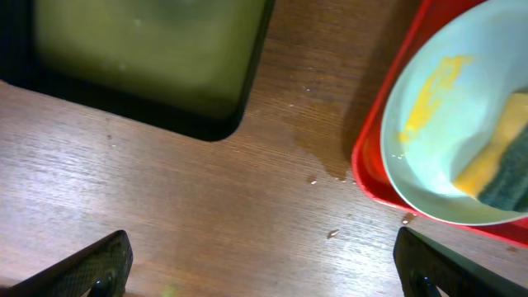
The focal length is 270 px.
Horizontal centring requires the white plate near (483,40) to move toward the left.
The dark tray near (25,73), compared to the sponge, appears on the left side in the image.
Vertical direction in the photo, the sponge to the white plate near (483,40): up.
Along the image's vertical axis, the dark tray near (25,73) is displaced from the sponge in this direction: up.
